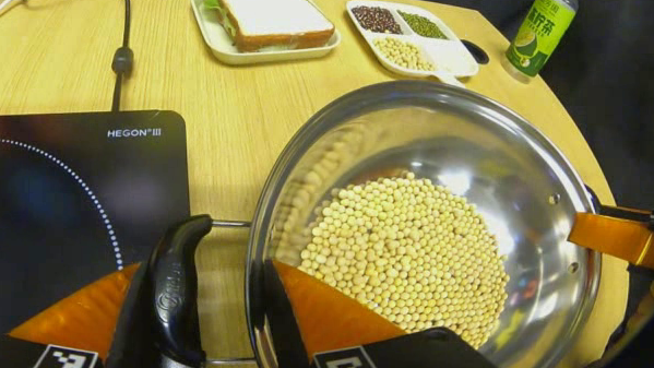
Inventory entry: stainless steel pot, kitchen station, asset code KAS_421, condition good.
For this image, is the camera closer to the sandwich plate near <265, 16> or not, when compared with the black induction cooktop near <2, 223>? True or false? false
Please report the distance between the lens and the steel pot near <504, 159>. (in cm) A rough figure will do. 26 centimetres
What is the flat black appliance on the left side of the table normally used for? Heating or cooking food
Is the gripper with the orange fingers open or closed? Open
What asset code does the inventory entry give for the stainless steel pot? The asset code is KAS_421.
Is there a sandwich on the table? Yes, there is
